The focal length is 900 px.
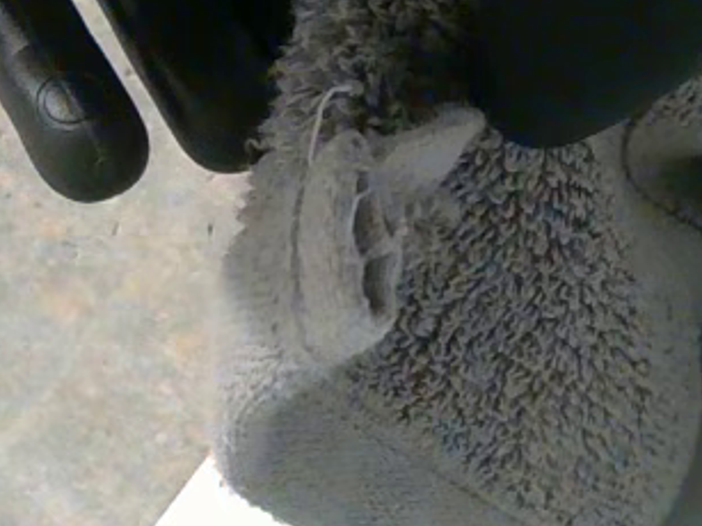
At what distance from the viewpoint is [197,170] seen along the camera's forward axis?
62.5 centimetres

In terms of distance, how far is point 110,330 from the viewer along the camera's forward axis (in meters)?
0.627

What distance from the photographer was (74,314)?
2.030 ft

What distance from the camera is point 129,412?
2.094 ft

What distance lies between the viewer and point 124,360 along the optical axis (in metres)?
0.632

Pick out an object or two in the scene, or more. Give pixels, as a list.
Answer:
- towel (508,369)

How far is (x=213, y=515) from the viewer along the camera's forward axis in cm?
56.3
